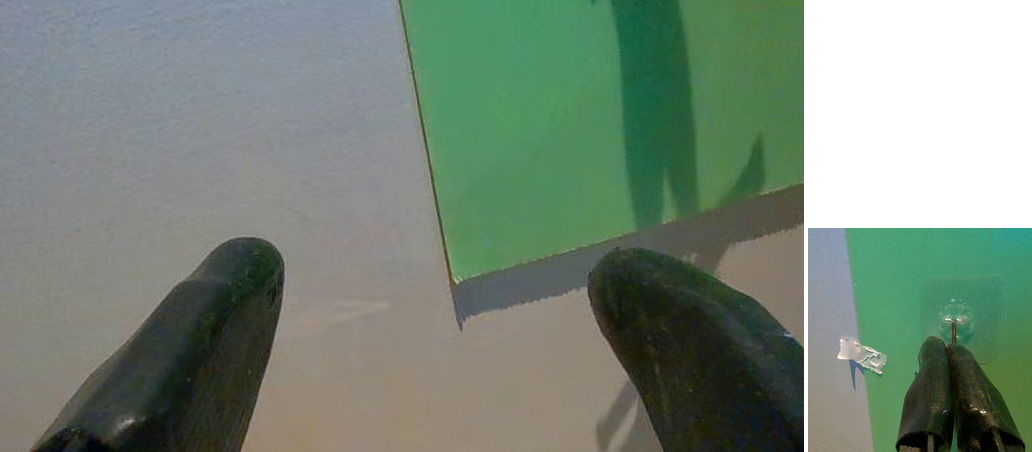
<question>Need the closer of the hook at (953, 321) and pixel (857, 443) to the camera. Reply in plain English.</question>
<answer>Between the hook at (953, 321) and pixel (857, 443), the one more in the foreground is the hook at (953, 321).</answer>
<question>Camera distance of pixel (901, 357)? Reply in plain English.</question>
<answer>The distance between the lens and pixel (901, 357) is 16.0 cm.</answer>
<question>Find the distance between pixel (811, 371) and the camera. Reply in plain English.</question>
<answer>Seen from the camera, pixel (811, 371) lies at a depth of 26.1 cm.</answer>
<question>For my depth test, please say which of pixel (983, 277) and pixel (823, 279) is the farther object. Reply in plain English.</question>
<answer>Of the pair pixel (983, 277) and pixel (823, 279), the one farther out is pixel (823, 279).</answer>
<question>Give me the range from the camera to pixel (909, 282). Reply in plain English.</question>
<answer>Pixel (909, 282) appears at a camera distance of 13.5 cm.</answer>
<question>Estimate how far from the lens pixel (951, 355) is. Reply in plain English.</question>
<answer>The z-distance from the camera to pixel (951, 355) is 8.1 cm.</answer>
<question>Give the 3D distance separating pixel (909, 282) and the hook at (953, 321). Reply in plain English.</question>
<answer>Taking depth into account, pixel (909, 282) and the hook at (953, 321) are 4.3 cm apart.</answer>
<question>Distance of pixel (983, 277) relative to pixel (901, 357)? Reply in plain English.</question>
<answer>A straight line from pixel (901, 357) to pixel (983, 277) would be 9.0 cm long.</answer>
